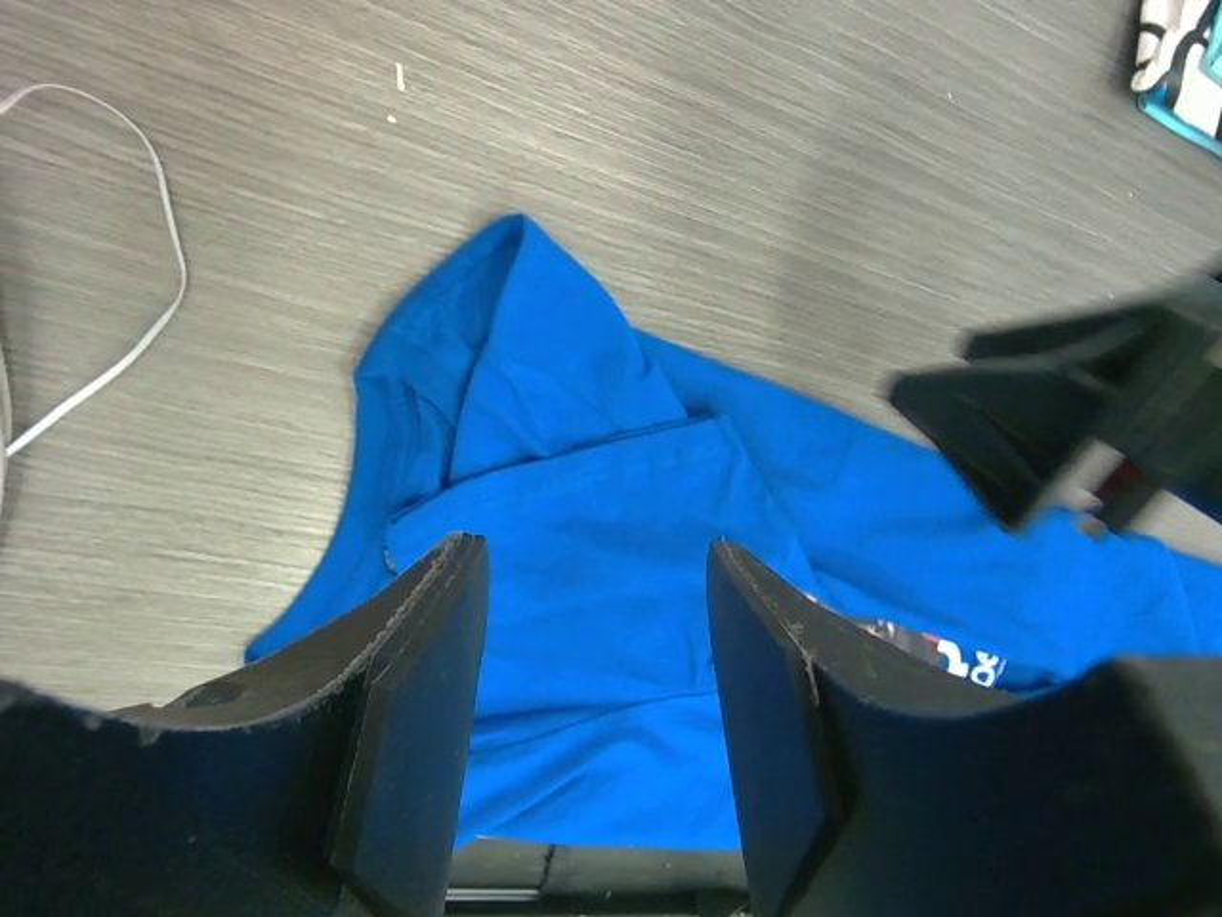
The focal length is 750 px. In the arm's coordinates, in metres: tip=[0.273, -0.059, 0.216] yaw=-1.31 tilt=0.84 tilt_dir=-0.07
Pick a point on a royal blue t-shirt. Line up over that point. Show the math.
Royal blue t-shirt: at (531, 425)
Spot straight below the gripper: (448, 465)
Gap right in the picture ≈ 0.036 m
Gap up in the picture ≈ 0.017 m
Picture right, in the arm's axes = (cos(yaw), sin(yaw)) = (cos(-1.31), sin(-1.31)) = (0.258, -0.966)
Picture up, in the arm's axes = (-sin(yaw), cos(yaw)) = (0.966, 0.258)
Move = gap right × picture right + gap up × picture up = 0.036 × (0.258, -0.966) + 0.017 × (0.966, 0.258) = (0.026, -0.030) m
Target = tip + move = (0.273, -0.059) + (0.026, -0.030) = (0.299, -0.089) m
Length of the move = √(0.026² + (-0.030)²) = 0.040 m
Lined up to begin with (within 0.02 m)? 0.040 ≥ 0.02, so no
